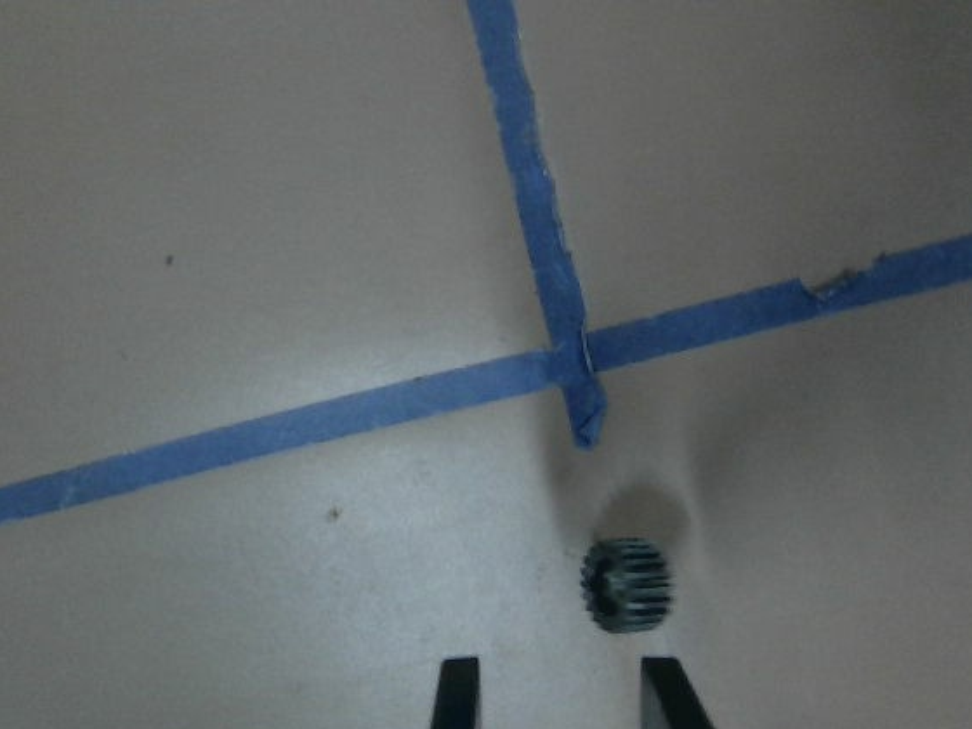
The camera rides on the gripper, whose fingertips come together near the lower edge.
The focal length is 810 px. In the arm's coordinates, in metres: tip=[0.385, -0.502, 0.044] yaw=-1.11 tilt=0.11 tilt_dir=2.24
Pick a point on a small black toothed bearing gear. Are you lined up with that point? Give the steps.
Small black toothed bearing gear: at (625, 580)
Where the gripper would land: (567, 611)
Gap right in the image ≈ 0.014 m
Gap up in the image ≈ 0.013 m
Image right, in the arm's axes = (cos(yaw), sin(yaw)) = (cos(-1.11), sin(-1.11)) = (0.445, -0.896)
Image up, in the arm's axes = (-sin(yaw), cos(yaw)) = (0.896, 0.445)
Move = gap right × image right + gap up × image up = 0.014 × (0.445, -0.896) + 0.013 × (0.896, 0.445) = (0.018, -0.007) m
Target = tip + move = (0.385, -0.502) + (0.018, -0.007) = (0.403, -0.509) m
Distance to move = √(0.018² + (-0.007)²) = 0.019 m
Lined up (within 0.02 m)? 0.019 < 0.02, so yes
